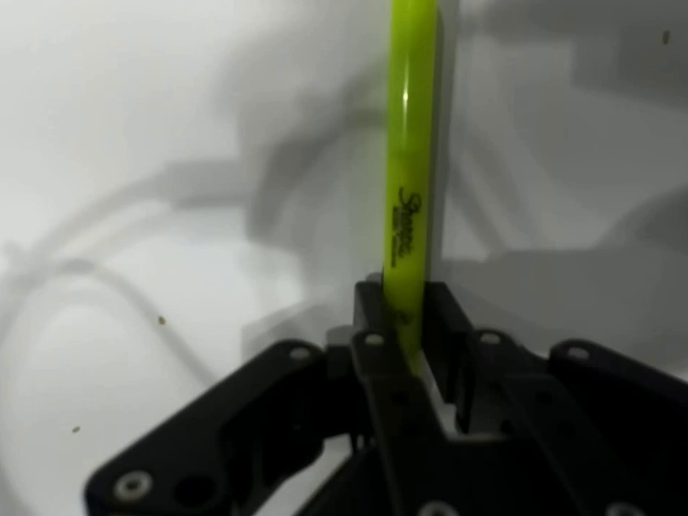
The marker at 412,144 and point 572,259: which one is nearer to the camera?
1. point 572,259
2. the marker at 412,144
2.
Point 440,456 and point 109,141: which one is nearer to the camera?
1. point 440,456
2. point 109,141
1.
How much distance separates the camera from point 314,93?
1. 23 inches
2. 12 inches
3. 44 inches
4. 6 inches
4.
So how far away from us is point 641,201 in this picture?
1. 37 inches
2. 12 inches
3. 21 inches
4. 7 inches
4.
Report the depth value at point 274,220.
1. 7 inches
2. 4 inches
1.
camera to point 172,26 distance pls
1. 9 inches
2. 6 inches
2.
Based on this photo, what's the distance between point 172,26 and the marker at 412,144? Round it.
3 inches
